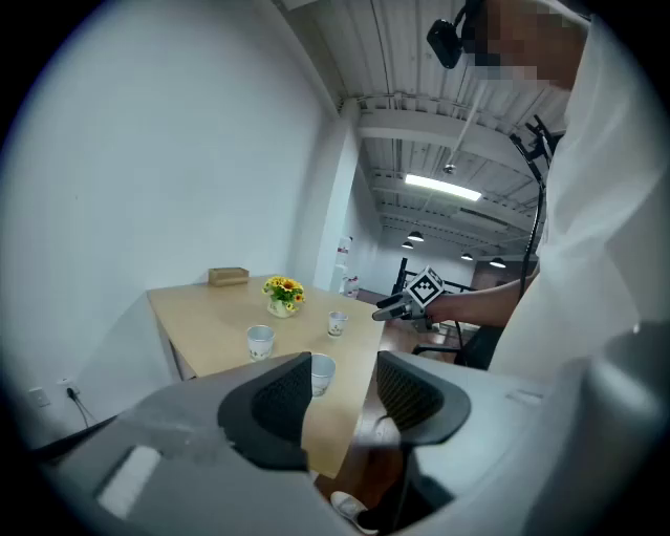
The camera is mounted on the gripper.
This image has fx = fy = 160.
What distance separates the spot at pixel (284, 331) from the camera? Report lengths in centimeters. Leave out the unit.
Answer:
55.2
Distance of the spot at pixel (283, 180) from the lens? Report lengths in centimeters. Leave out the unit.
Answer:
116.4
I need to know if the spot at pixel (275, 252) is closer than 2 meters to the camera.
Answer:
yes
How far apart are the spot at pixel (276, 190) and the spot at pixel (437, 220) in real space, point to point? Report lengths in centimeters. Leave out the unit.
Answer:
462.9
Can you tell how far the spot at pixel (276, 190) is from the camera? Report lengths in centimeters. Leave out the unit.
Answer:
112.7
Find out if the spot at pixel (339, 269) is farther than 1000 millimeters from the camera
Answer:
yes
